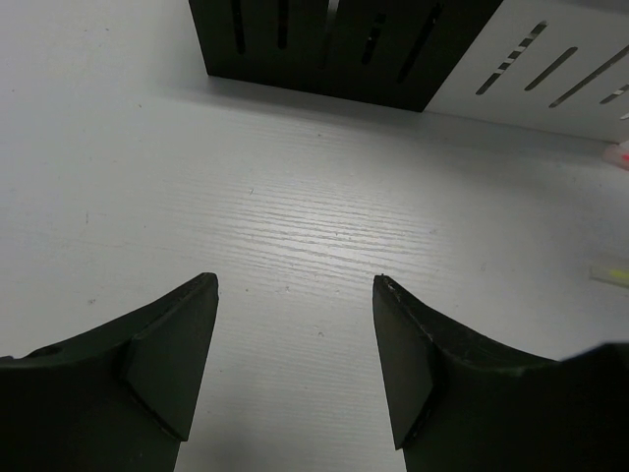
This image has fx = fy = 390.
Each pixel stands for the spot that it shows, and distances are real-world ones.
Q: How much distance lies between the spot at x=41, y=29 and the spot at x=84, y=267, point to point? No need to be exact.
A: 21cm
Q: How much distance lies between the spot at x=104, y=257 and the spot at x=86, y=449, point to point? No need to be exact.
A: 25cm
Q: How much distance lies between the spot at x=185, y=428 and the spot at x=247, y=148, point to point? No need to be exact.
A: 24cm
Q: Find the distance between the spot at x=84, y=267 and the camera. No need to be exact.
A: 29cm
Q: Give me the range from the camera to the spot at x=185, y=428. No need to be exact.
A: 12cm
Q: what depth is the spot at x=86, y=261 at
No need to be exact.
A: 29cm
